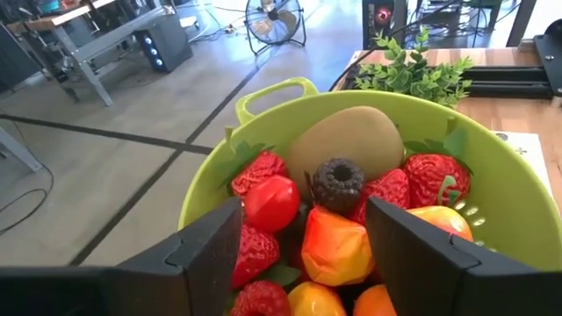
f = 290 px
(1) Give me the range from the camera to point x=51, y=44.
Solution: approx. 2.74 metres
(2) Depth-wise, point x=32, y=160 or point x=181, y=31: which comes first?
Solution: point x=32, y=160
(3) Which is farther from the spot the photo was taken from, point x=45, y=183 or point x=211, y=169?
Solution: point x=45, y=183
